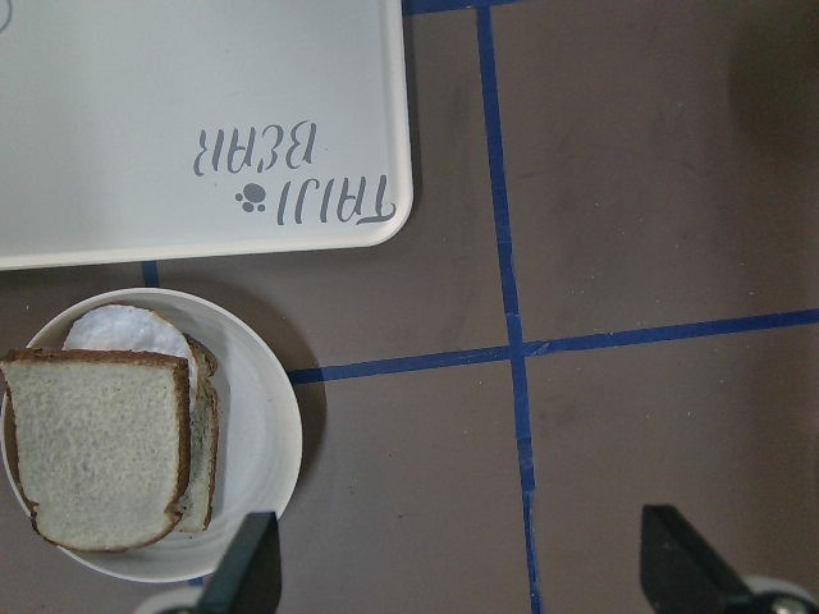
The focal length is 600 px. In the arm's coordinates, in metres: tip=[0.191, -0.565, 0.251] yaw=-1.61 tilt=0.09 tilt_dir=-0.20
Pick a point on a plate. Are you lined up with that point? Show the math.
Plate: at (260, 421)
Going straight down, the gripper lands at: (425, 380)
Error right in the picture: about -0.116 m
Error up in the picture: about -0.026 m
Picture right, in the arm's axes = (cos(yaw), sin(yaw)) = (cos(-1.61), sin(-1.61)) = (-0.039, -0.999)
Picture up, in the arm's axes = (-sin(yaw), cos(yaw)) = (0.999, -0.039)
Move = error right * picture right + error up * picture up = -0.116 * (-0.039, -0.999) + (-0.026) * (0.999, -0.039) = (-0.021, 0.117) m
Target = tip + move = (0.191, -0.565) + (-0.021, 0.117) = (0.170, -0.448) m
Distance to move = sqrt((-0.021)^2 + 0.117^2) = 0.119 m
Lined up (within 0.02 m)? 0.119 >= 0.02, so no
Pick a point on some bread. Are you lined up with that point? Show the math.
Bread: at (100, 416)
Going straight down, the gripper lands at: (425, 380)
Error right in the picture: about -0.207 m
Error up in the picture: about -0.012 m
Picture right, in the arm's axes = (cos(yaw), sin(yaw)) = (cos(-1.61), sin(-1.61)) = (-0.039, -0.999)
Picture up, in the arm's axes = (-sin(yaw), cos(yaw)) = (0.999, -0.039)
Move = error right * picture right + error up * picture up = -0.207 * (-0.039, -0.999) + (-0.012) * (0.999, -0.039) = (-0.004, 0.207) m
Target = tip + move = (0.191, -0.565) + (-0.004, 0.207) = (0.187, -0.358) m
Distance to move = sqrt((-0.004)^2 + 0.207^2) = 0.207 m
Lined up (within 0.02 m)? 0.207 >= 0.02, so no
